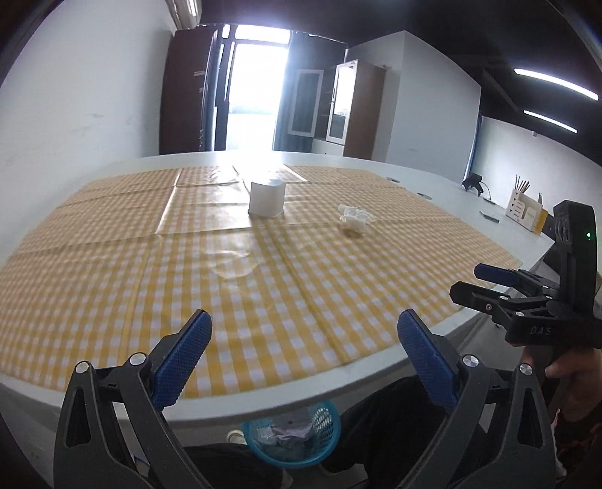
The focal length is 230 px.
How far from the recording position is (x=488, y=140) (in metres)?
3.678

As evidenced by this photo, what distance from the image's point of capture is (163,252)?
27.9 centimetres

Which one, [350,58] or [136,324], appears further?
[350,58]

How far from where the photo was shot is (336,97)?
2537 millimetres

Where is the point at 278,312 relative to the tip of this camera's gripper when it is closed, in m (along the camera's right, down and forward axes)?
(-0.025, 0.029, 0.093)

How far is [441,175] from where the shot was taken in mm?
2764

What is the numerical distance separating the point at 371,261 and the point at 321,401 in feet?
0.717

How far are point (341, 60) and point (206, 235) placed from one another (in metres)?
3.821

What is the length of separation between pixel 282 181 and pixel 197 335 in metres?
0.365

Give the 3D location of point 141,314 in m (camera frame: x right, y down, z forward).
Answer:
(-0.164, 0.066, 0.184)

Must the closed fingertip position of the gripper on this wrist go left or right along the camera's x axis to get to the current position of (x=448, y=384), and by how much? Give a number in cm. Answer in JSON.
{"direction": "right", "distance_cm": 5.1}

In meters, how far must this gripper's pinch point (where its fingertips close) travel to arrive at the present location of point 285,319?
0.094

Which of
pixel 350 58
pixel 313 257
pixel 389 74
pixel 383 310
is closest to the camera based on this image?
pixel 383 310

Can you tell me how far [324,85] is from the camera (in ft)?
8.816

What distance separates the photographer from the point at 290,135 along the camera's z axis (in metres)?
3.245

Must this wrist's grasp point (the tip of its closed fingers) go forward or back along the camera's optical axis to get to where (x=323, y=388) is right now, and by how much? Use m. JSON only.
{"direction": "forward", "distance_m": 0.027}

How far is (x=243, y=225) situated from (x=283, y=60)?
3605 millimetres

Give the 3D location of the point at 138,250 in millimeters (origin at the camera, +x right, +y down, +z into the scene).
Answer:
(-239, 3, 272)

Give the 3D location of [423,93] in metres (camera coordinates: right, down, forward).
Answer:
(1.434, -1.867, 2.038)

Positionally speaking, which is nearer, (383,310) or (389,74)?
(383,310)

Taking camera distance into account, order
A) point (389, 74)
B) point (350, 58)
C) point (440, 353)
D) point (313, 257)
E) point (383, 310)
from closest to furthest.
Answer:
point (440, 353) < point (383, 310) < point (313, 257) < point (389, 74) < point (350, 58)

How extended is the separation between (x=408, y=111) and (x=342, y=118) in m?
0.824

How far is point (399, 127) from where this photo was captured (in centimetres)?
222.5

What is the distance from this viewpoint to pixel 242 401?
0.138m

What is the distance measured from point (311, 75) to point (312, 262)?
3462 millimetres

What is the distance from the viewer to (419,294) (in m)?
0.276
